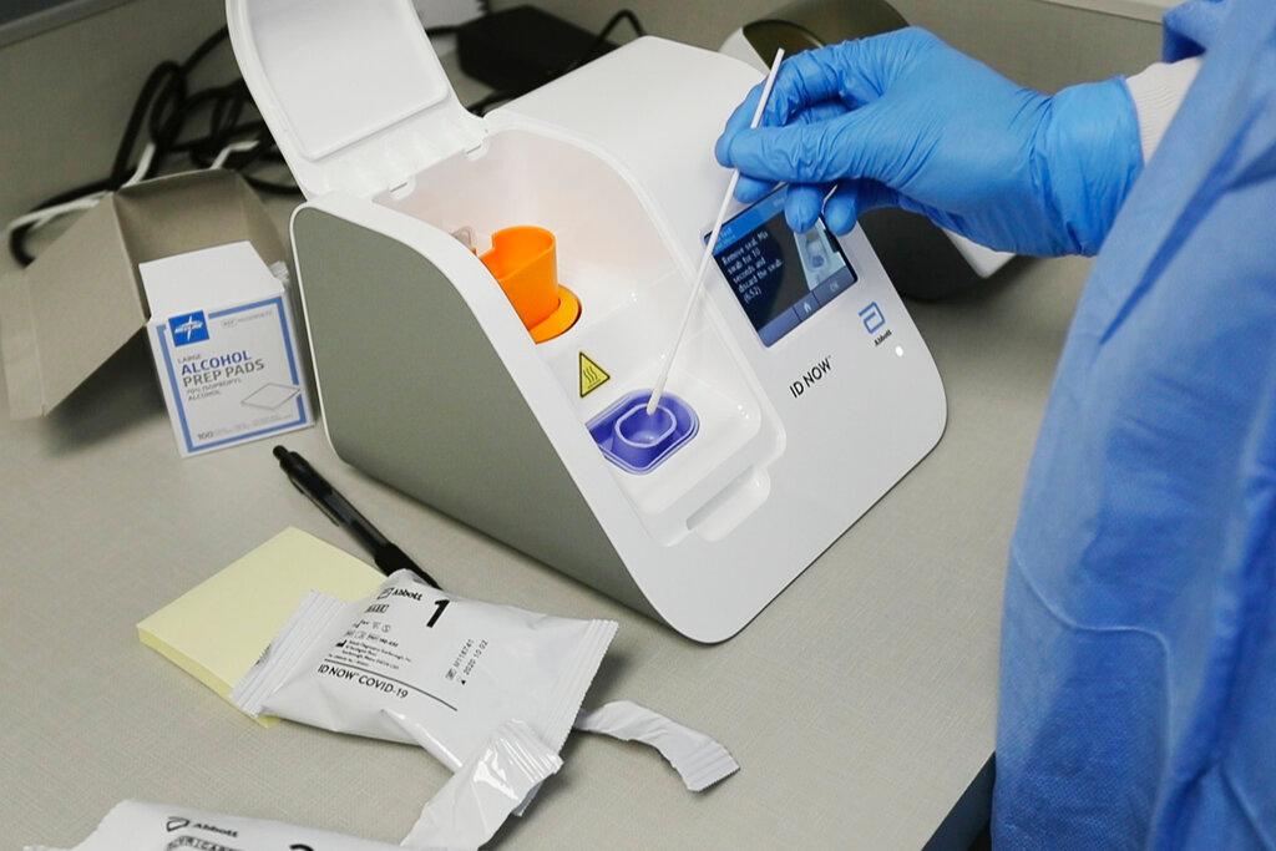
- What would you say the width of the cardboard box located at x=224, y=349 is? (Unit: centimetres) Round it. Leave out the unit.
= 6
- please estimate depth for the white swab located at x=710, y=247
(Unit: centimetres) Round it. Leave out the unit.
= 80
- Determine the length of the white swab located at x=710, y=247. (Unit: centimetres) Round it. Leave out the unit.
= 16
